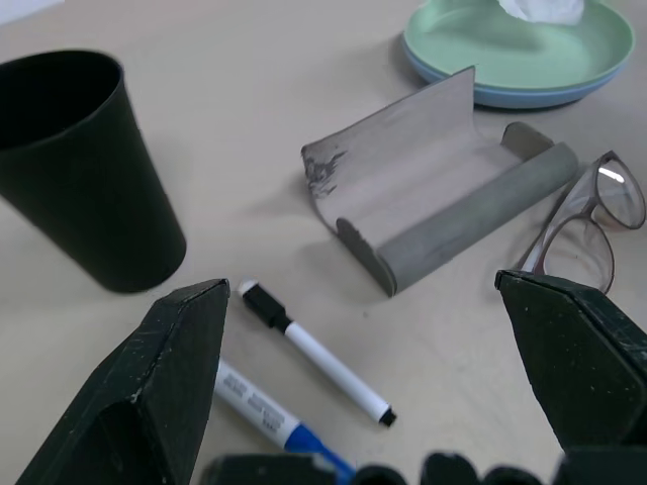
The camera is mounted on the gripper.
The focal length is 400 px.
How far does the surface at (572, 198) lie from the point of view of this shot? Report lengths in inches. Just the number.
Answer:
9.5
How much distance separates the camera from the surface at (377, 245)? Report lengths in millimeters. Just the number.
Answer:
240
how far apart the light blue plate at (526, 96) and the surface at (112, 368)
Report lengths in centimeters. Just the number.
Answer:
33.2
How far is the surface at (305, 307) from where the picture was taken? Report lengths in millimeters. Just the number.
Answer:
221
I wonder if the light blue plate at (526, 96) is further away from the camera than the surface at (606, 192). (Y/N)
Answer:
Y
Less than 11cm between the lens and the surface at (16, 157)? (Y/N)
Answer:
N
